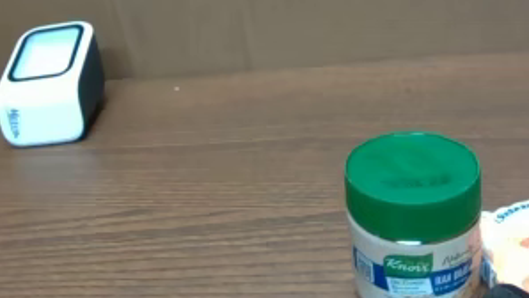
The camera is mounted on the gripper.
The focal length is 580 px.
> Is the green lid narrow enough relative to a 100 mm gripper opening?
yes
> Camera stays still; the green lid moves. Right or left to be horizontally centred?
left
